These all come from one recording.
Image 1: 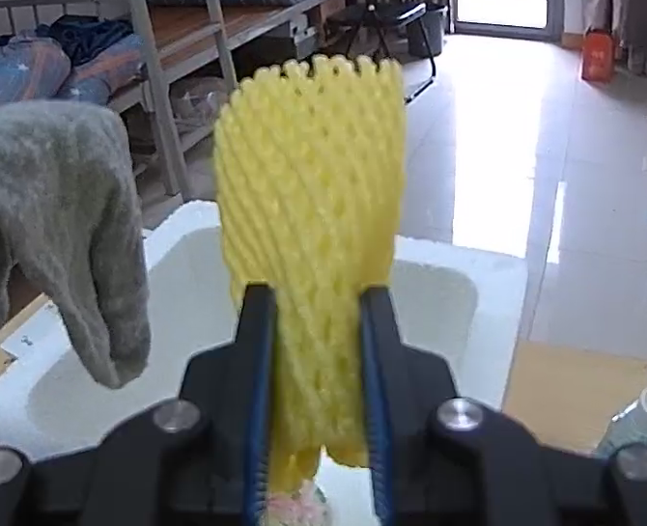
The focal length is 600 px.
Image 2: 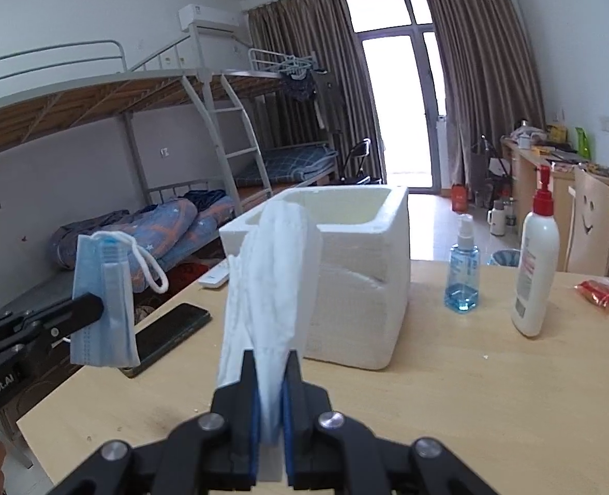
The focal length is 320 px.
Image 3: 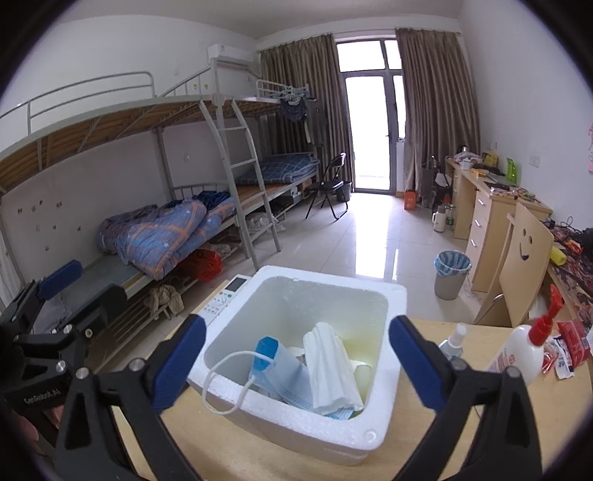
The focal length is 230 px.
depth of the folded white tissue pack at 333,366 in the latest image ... 0.19 meters
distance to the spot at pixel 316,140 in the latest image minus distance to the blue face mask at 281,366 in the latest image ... 2.83 meters
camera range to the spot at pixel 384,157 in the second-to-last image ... 3.61 meters
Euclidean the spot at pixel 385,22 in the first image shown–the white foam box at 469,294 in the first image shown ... 2.53 meters
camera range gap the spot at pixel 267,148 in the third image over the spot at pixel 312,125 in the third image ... 0.79 meters
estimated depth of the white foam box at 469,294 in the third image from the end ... 0.24 meters
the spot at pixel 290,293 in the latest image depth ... 0.27 meters
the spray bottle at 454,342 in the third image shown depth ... 0.20 meters
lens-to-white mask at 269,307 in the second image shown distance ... 0.11 meters
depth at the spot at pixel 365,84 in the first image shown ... 0.15 meters
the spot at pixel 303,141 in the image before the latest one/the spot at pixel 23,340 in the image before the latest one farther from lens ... the spot at pixel 303,141 in the image before the latest one
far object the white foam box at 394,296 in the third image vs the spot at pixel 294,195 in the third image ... the spot at pixel 294,195 in the third image
